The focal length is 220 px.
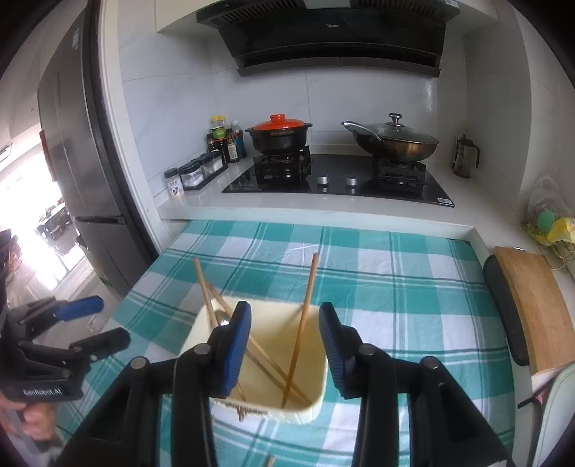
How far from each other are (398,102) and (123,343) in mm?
1144

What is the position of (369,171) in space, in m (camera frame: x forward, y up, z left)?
(0.737, 0.283, -0.317)

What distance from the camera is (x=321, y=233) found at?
55.6 cm

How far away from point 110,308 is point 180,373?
80.06 inches

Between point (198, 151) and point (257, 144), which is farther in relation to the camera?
point (198, 151)

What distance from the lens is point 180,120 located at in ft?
2.452

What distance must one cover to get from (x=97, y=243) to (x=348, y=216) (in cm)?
139.7

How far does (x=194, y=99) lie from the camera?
78.9 cm

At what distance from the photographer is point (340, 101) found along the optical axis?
0.818m

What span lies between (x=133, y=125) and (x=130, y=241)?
521 mm

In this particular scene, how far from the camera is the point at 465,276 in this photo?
382 millimetres

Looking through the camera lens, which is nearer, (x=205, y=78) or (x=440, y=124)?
(x=440, y=124)

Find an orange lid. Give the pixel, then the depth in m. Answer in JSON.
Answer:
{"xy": [278, 124], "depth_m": 0.693}

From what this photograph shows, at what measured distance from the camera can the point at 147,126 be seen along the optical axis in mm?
594

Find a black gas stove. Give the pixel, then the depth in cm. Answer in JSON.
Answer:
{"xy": [338, 180], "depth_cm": 68.7}

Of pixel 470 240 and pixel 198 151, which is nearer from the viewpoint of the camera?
pixel 470 240

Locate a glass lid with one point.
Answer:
(403, 132)

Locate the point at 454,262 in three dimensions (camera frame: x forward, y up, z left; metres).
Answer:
(0.421, -0.033, -0.417)

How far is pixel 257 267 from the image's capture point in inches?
19.61

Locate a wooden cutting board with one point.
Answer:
(536,313)

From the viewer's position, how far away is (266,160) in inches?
30.75

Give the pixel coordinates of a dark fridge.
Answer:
(79, 151)
